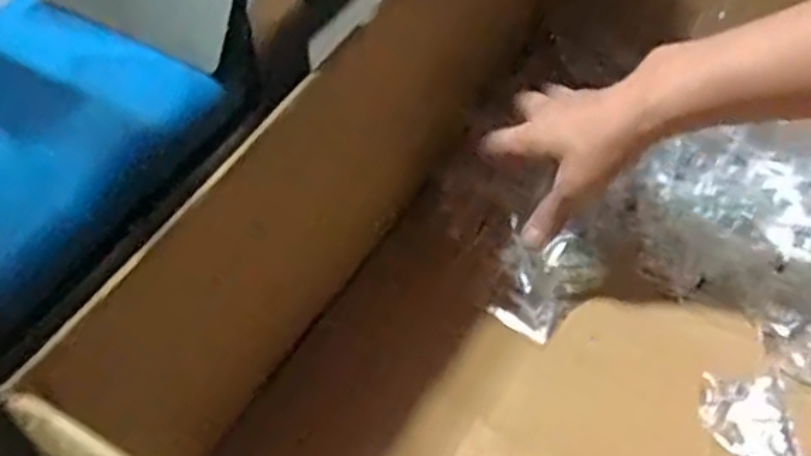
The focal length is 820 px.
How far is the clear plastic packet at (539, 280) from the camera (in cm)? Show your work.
Endpoints: (569, 229), (540, 345)
True span ≈ 9.1 cm
Span in the image = √((569 - 540)² + (345 - 229)²) = 120 px
Depth = focal length × true span / span in the image = 820 × 9.1 / 120 = 62.2 cm
